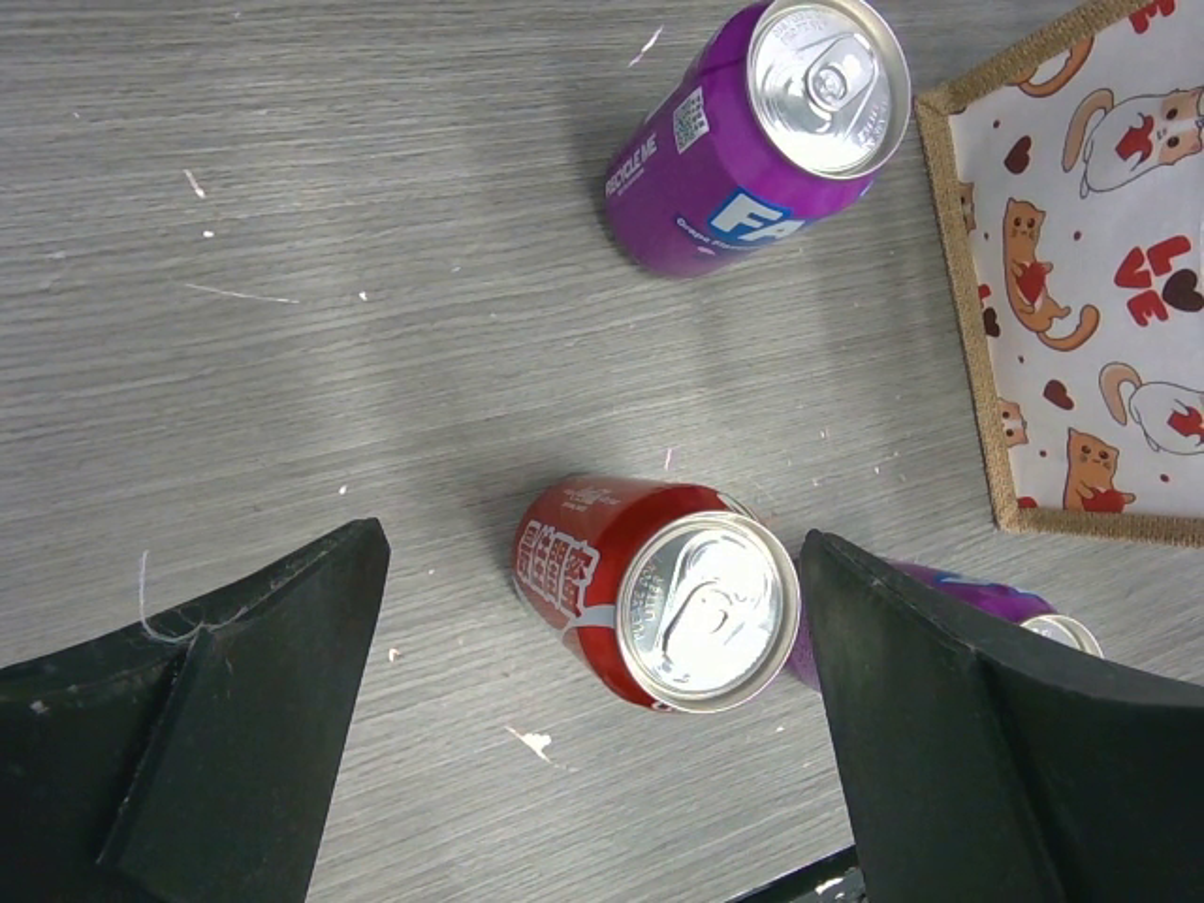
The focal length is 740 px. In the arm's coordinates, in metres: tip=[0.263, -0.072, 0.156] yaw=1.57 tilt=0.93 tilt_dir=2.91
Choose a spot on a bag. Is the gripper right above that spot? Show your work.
Bag: at (1092, 283)
Spot straight below the gripper: (481, 503)
Error right in the picture ≈ 0.226 m
Error up in the picture ≈ 0.088 m
Picture right, in the arm's axes = (cos(yaw), sin(yaw)) = (cos(1.57), sin(1.57)) = (0.001, 1.000)
Picture up, in the arm's axes = (-sin(yaw), cos(yaw)) = (-1.000, 0.001)
Move = error right × picture right + error up × picture up = 0.226 × (0.001, 1.000) + 0.088 × (-1.000, 0.001) = (-0.088, 0.226) m
Target = tip + move = (0.263, -0.072) + (-0.088, 0.226) = (0.175, 0.154) m
Distance to move = √((-0.088)² + 0.226²) = 0.243 m
Lined up (within 0.02 m)? 0.243 ≥ 0.02, so no
